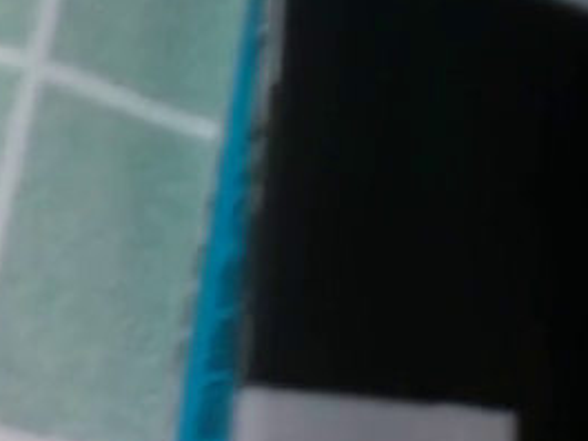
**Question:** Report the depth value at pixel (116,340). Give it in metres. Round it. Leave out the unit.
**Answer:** 0.14

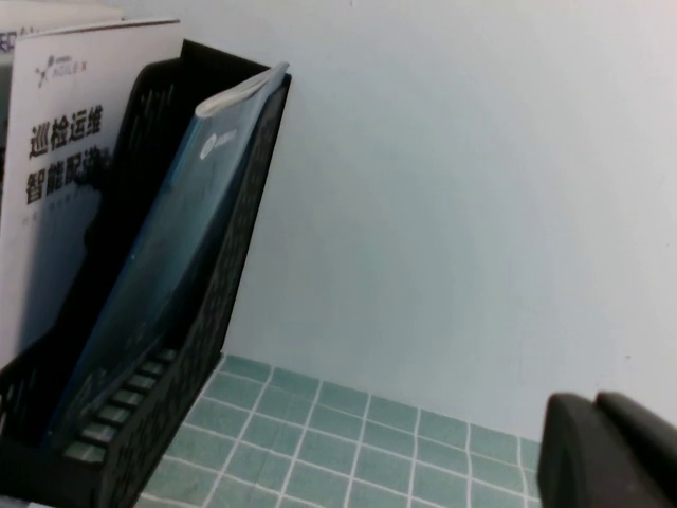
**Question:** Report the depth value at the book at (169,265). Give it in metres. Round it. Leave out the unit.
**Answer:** 0.39

